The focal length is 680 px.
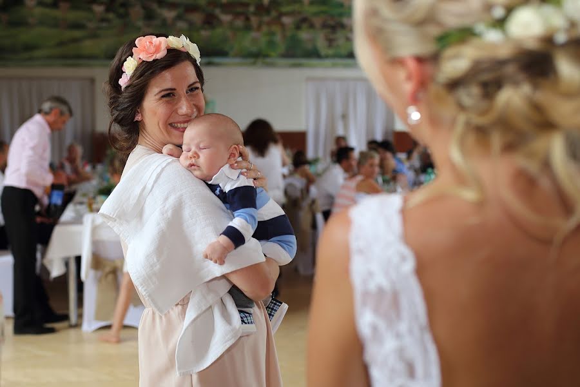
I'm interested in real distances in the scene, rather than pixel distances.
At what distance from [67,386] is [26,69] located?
44.7ft

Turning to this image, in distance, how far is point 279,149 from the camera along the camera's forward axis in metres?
7.07

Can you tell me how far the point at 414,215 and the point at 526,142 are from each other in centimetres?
18

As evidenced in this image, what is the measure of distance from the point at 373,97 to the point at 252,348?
16395mm

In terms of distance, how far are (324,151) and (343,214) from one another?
55.5 feet

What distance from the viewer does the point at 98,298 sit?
5.64 meters

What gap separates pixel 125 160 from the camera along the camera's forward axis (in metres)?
2.24

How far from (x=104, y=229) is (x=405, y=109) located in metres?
4.83

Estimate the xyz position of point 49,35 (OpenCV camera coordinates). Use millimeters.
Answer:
(-5749, -3763, 16328)

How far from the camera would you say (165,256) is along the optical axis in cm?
171

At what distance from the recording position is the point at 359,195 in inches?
247

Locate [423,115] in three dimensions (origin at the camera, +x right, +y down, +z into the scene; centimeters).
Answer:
(18, -11, 93)

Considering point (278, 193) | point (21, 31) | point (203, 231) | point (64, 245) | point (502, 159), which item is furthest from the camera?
point (21, 31)

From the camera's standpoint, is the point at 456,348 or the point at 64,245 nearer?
the point at 456,348

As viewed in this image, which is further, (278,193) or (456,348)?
(278,193)

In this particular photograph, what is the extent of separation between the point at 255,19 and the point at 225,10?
77 centimetres

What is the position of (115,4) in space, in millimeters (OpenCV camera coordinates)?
(-4211, -4537, 16453)

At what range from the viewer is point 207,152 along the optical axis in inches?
71.9

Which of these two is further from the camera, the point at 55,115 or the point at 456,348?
the point at 55,115

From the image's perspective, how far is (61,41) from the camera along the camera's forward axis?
16.4 metres

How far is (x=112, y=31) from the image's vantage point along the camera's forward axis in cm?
1648

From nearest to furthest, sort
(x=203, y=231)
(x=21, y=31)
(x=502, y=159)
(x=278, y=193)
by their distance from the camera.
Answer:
1. (x=502, y=159)
2. (x=203, y=231)
3. (x=278, y=193)
4. (x=21, y=31)

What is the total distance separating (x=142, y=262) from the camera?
1.72 m
